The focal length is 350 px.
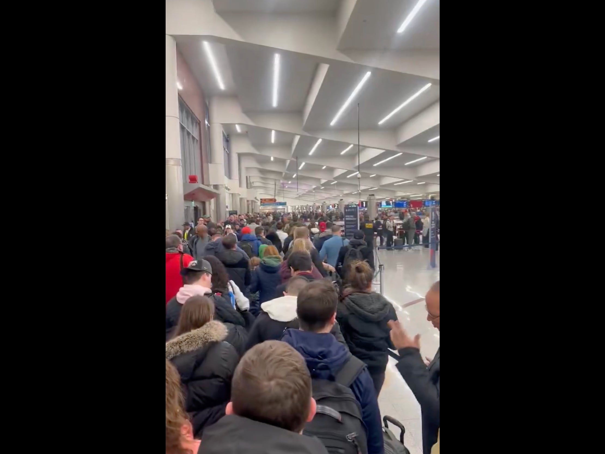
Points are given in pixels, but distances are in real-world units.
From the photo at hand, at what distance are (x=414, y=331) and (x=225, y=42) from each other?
6845 mm

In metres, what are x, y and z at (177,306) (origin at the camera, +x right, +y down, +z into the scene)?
(-0.79, 0.50, 2.22)

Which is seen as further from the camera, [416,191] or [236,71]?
[416,191]

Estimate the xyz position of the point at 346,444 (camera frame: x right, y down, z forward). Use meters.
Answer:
(0.15, 0.74, 1.21)

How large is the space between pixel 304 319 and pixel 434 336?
3.13 metres

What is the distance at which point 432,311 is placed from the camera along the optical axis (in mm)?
1817

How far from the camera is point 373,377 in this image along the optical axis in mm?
2557

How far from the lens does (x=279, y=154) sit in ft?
79.8

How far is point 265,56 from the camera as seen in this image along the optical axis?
9391 mm

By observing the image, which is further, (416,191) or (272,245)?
(416,191)

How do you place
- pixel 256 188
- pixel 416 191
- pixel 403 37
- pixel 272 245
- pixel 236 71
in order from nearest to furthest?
1. pixel 272 245
2. pixel 403 37
3. pixel 236 71
4. pixel 416 191
5. pixel 256 188

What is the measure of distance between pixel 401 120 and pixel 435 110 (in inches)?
83.4

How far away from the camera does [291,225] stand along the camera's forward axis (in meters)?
7.93

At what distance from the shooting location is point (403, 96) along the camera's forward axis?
11766 millimetres

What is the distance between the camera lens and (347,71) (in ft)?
29.8

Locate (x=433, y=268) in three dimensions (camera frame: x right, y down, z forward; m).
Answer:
(3.85, 1.21, 10.39)

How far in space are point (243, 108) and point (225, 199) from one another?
13.8 ft

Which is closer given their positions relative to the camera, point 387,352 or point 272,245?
point 387,352

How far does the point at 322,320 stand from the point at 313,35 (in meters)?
7.35

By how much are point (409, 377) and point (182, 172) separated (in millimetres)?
8119

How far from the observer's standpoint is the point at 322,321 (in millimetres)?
1624

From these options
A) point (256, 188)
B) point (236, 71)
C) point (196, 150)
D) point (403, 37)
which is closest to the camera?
point (403, 37)

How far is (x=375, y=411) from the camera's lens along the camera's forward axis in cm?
146
